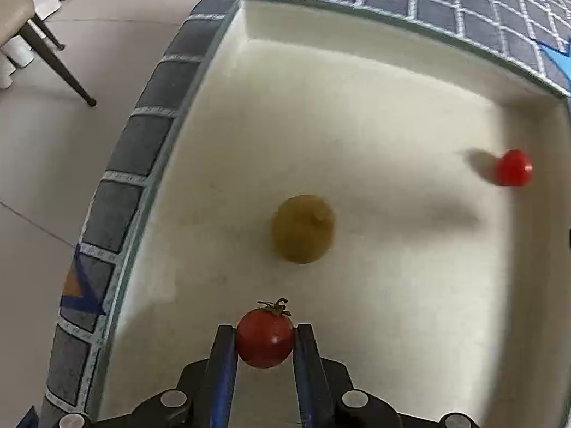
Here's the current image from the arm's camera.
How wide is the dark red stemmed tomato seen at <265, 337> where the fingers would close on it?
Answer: 2.1cm.
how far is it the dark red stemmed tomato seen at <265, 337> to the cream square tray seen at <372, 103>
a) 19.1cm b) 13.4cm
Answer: b) 13.4cm
